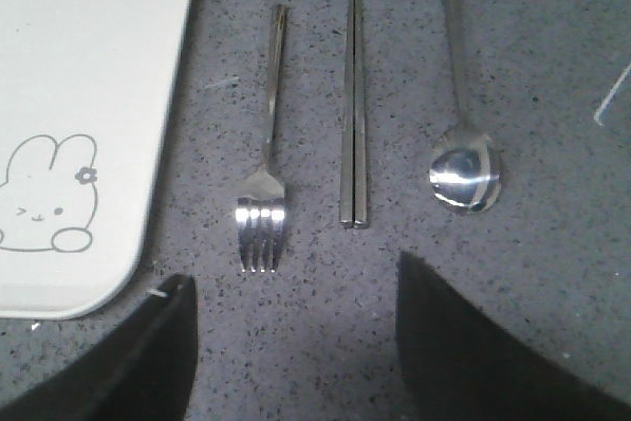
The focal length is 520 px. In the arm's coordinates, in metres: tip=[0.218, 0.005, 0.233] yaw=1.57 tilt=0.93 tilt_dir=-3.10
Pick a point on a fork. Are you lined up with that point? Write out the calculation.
Fork: at (261, 200)
Where the gripper would land, going straight down: (322, 402)
Gap right in the image ≈ -0.027 m
Gap up in the image ≈ 0.095 m
Image right, in the arm's axes = (cos(yaw), sin(yaw)) = (cos(1.57), sin(1.57)) = (0.001, 1.000)
Image up, in the arm's axes = (-sin(yaw), cos(yaw)) = (-1.000, 0.001)
Move = gap right × image right + gap up × image up = -0.027 × (0.001, 1.000) + 0.095 × (-1.000, 0.001) = (-0.095, -0.027) m
Goal = tip + move = (0.218, 0.005) + (-0.095, -0.027) = (0.123, -0.022) m
Distance to move = √((-0.095)² + (-0.027)²) = 0.099 m
Lined up (within 0.02 m)? 0.099 ≥ 0.02, so no
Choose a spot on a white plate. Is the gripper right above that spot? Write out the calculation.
White plate: at (71, 25)
Where the gripper would land, going straight down: (322, 402)
Gap right in the image ≈ -0.153 m
Gap up in the image ≈ 0.229 m
Image right, in the arm's axes = (cos(yaw), sin(yaw)) = (cos(1.57), sin(1.57)) = (0.001, 1.000)
Image up, in the arm's axes = (-sin(yaw), cos(yaw)) = (-1.000, 0.001)
Move = gap right × image right + gap up × image up = -0.153 × (0.001, 1.000) + 0.229 × (-1.000, 0.001) = (-0.229, -0.153) m
Goal = tip + move = (0.218, 0.005) + (-0.229, -0.153) = (-0.011, -0.148) m
Distance to move = √((-0.229)² + (-0.153)²) = 0.275 m
Lined up (within 0.02 m)? 0.275 ≥ 0.02, so no
